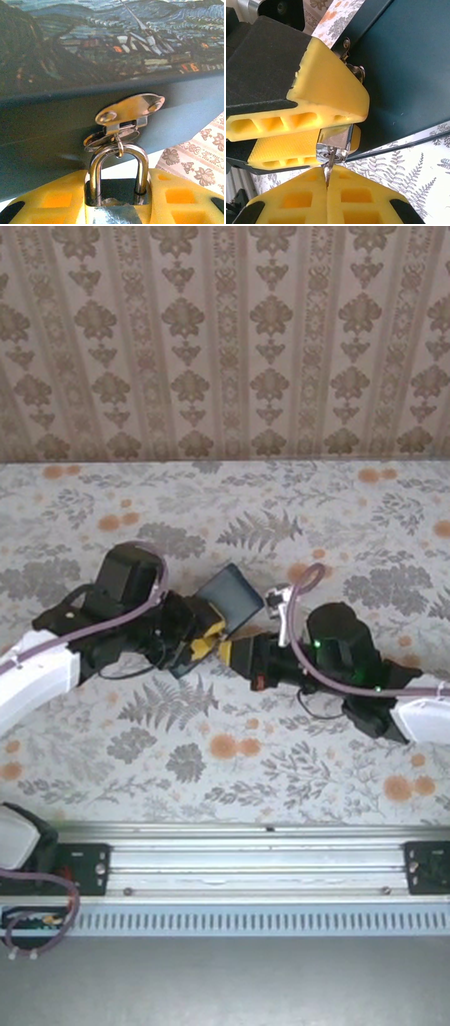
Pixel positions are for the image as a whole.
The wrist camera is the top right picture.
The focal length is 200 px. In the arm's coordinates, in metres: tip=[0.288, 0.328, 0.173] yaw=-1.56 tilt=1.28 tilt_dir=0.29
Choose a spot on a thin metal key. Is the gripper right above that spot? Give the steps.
Thin metal key: pixel (328, 168)
Where the gripper would land: (447, 223)
Gap right in the image ≈ 0.005 m (as if seen from straight overhead; perspective puts the point's pixel left of the landing spot)
Gap up in the image ≈ 0.001 m
Image right, in the arm's axes = (cos(yaw), sin(yaw)) = (cos(-1.56), sin(-1.56)) = (0.011, -1.000)
Image up, in the arm's axes = (-sin(yaw), cos(yaw)) = (1.000, 0.011)
Move = gap right * image right + gap up * image up = 0.005 * (0.011, -1.000) + 0.001 * (1.000, 0.011) = (0.001, -0.005) m
Goal = tip + move = (0.288, 0.328) + (0.001, -0.005) = (0.289, 0.323) m
Distance to move = sqrt(0.001^2 + (-0.005)^2) = 0.005 m
Lined up (within 0.02 m)? 0.005 < 0.02, so yes
